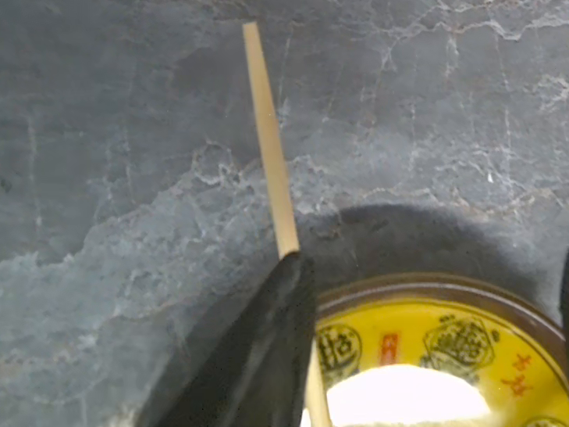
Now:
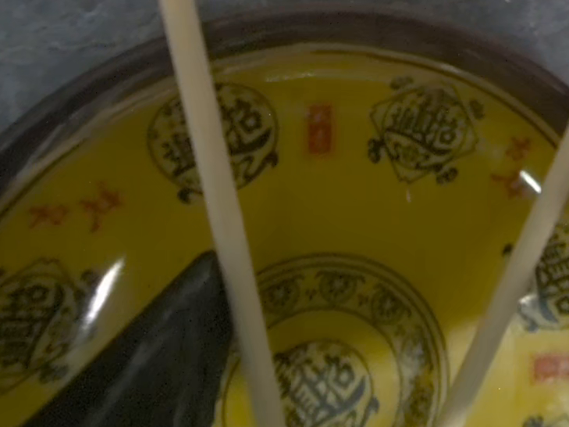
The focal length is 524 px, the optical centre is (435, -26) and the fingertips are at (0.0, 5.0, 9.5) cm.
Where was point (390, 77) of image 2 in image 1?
[438, 314]
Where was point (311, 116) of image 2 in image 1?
[383, 341]
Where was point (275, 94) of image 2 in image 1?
[362, 327]
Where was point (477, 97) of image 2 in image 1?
[495, 327]
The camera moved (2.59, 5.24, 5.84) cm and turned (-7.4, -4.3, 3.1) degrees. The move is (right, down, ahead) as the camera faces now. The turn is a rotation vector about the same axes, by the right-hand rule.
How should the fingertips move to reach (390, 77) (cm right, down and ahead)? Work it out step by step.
Same point in image 1: (438, 314)
Lens distortion: small, but non-square pixels can throw off triangulation
Depth by eye: about 10.2 cm
Right of the camera = (x - centre x) * depth / focal length = (390 - 435) * 10.2 / 524 = -0.9 cm
Down from the camera = (y - centre y) * depth / focal length = (77 - (-26)) * 10.2 / 524 = 2.0 cm
Offset = (right, down, depth) - fingertips = (-0.9, 2.0, 10.2) - (0.0, 5.0, 9.5) = (-0.9, -3.0, 0.7) cm
If I closed now, would that point be between the fingertips? no
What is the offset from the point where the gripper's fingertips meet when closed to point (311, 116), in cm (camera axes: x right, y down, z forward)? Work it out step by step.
Same point in image 1: (383, 341)
Lens distortion: small, but non-square pixels can throw off triangulation
Depth by eye: about 10.3 cm
Right of the camera: about -2.4 cm
Down from the camera: about 2.6 cm
Offset = (right, down, depth) - fingertips = (-2.4, 2.6, 10.3) - (0.0, 5.0, 9.5) = (-2.4, -2.4, 0.8) cm
If I closed now, would that point be between the fingertips? no
